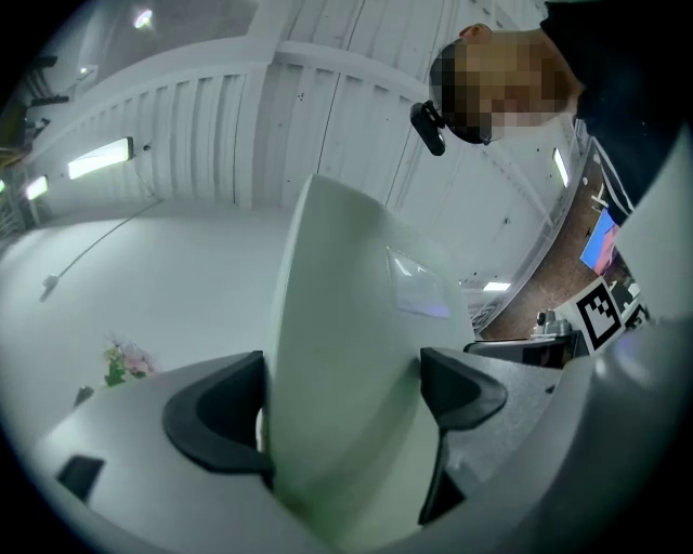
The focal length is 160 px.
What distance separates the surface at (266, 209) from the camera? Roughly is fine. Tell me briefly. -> Approximately 1.3 meters.
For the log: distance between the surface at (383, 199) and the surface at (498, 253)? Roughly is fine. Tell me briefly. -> ~3.0 meters
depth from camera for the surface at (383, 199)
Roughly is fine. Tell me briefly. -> Estimated at 1.6 meters.
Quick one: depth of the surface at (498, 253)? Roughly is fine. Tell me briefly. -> Maybe 2.6 meters.
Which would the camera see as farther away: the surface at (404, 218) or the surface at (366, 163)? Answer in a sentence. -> The surface at (404, 218) is further.
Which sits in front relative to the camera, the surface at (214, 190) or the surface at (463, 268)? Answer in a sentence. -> The surface at (214, 190) is nearer.
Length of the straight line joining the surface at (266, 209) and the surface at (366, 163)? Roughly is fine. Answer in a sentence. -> They're about 1.0 meters apart.
